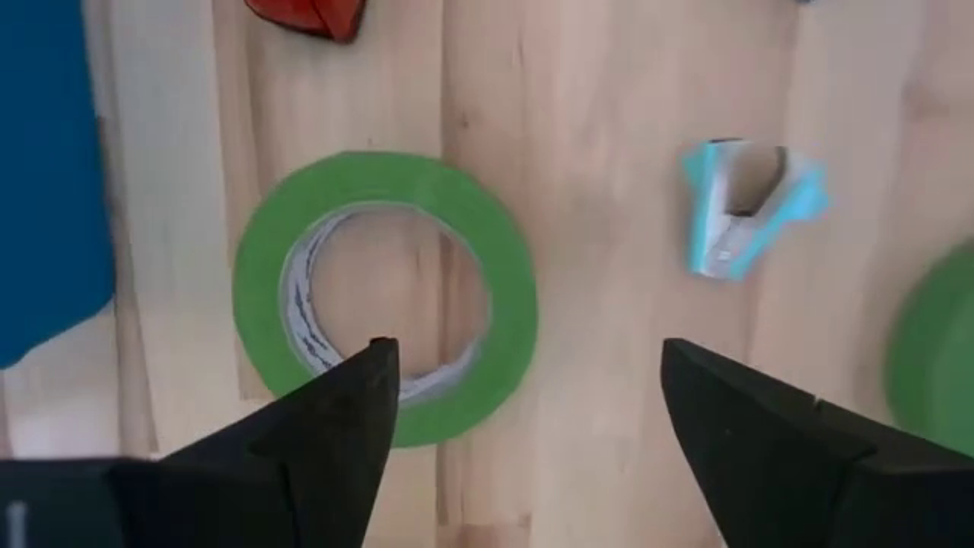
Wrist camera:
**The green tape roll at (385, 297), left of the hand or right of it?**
left

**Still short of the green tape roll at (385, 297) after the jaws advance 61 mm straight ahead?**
yep

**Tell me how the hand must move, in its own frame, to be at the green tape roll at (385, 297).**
left by 56 mm, then down by 25 mm, then forward by 101 mm

